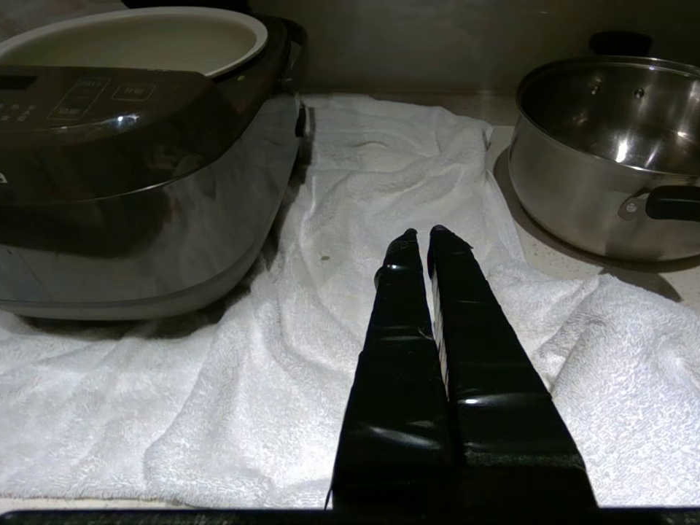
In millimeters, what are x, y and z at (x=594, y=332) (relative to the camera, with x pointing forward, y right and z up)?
(296, 161, -46)

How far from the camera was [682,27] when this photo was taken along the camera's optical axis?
0.568 metres

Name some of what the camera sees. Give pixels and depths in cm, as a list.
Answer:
- cooker [108,182]: 28.6 cm

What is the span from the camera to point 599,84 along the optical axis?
0.530 m

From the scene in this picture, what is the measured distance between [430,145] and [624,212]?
258 millimetres

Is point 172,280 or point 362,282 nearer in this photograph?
point 172,280

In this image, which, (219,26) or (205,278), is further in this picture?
(219,26)

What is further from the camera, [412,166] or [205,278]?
[412,166]

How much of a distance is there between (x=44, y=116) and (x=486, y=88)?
0.550 m

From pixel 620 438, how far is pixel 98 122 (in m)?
0.345

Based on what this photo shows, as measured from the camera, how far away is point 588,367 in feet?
0.916

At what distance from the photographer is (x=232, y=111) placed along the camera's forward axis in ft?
1.087

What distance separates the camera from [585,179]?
0.396 metres

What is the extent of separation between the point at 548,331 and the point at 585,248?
148 mm

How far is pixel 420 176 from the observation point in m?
0.541

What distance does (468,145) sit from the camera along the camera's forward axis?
559 millimetres

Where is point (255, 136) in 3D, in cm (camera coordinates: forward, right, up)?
(35.9, -7.0, 9.4)

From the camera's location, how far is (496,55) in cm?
62.6
